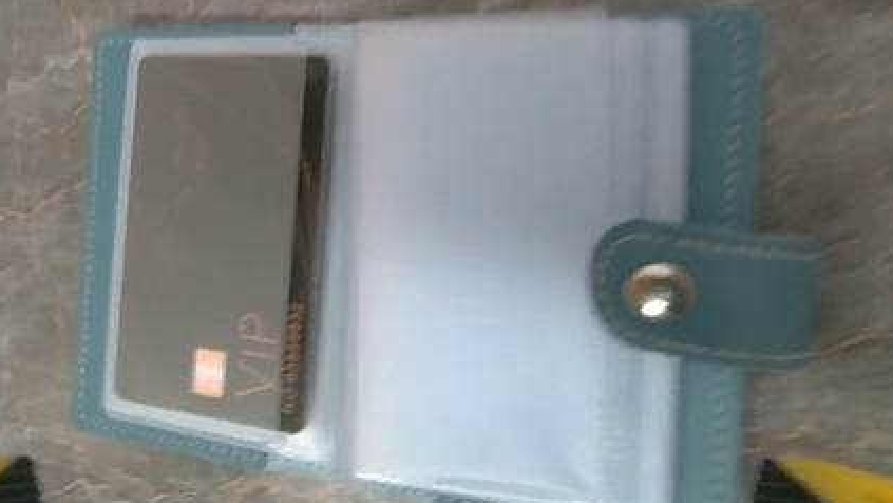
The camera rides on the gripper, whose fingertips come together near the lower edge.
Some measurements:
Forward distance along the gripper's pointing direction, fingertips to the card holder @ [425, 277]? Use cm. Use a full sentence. Along the gripper's pointing direction, the card holder @ [425, 277] lies ahead of the fingertips by 7.7 centimeters.
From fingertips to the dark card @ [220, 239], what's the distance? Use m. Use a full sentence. The dark card @ [220, 239] sits 0.111 meters from the gripper's fingertips.
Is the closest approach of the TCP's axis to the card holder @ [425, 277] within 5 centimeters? Yes.
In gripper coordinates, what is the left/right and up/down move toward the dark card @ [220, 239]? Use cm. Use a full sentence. In the gripper's own frame, pointing the fingers straight at the dark card @ [220, 239] calls for a shift of 4.0 centimeters to the left and 2.4 centimeters down.
